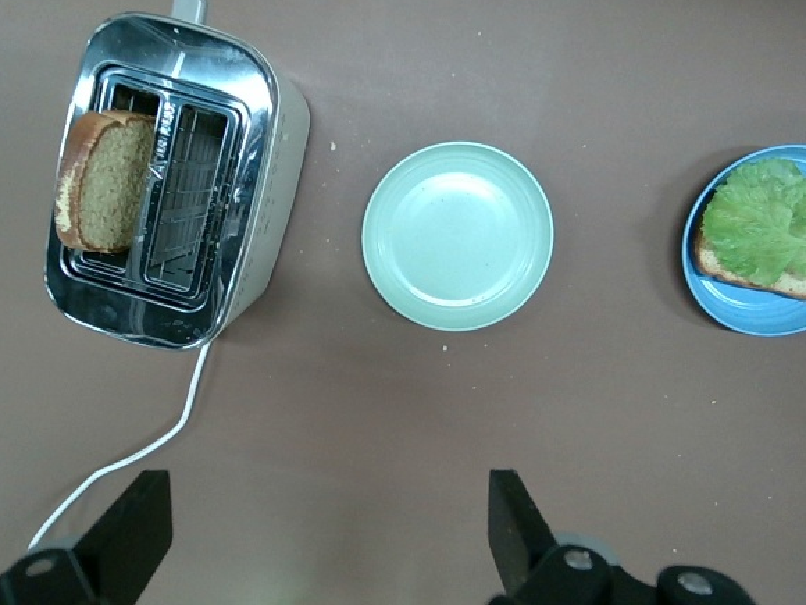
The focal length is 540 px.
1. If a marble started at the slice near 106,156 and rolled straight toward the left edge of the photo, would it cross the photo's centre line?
No.
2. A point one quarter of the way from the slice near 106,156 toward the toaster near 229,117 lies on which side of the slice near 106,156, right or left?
Right.
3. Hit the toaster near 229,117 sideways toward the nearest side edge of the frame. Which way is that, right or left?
Left.
